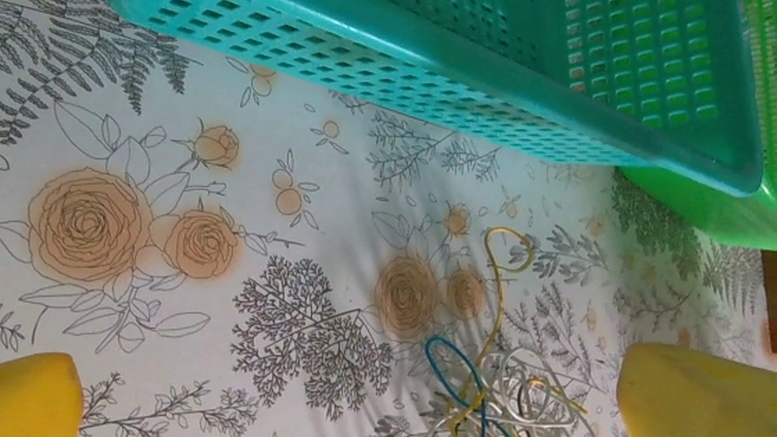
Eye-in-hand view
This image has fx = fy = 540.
If this photo were rotated a quarter turn anticlockwise, which part would the green plastic basket at <744, 222> end up in, top or bottom?
Top.

Tapping the green plastic basket at <744, 222> on its left edge sends it which way, toward the centre or away from the centre of the image?
Away from the centre.

